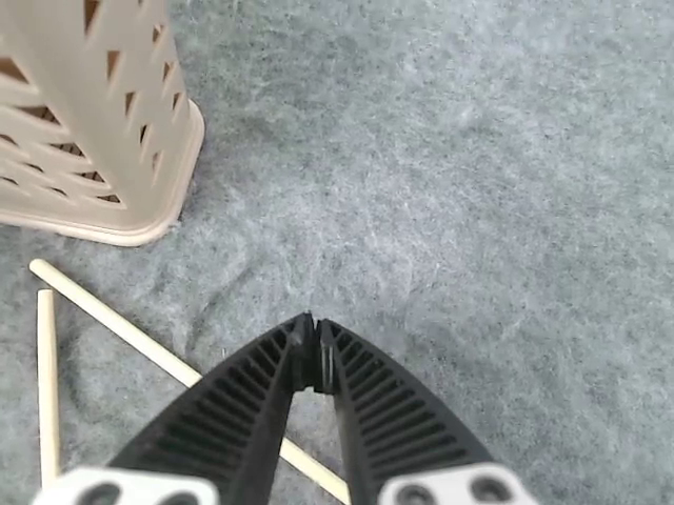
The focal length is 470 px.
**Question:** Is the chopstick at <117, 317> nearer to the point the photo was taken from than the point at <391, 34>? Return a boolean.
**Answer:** True

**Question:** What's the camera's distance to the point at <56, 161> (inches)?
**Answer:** Roughly 5.2 in.

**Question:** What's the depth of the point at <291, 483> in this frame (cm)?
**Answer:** Roughly 16.5 cm.

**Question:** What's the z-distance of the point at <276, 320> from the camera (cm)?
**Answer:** Roughly 18.3 cm.

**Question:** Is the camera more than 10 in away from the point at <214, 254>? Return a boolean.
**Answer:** False

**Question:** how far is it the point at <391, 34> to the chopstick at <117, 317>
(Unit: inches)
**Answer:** Roughly 7.2 in.

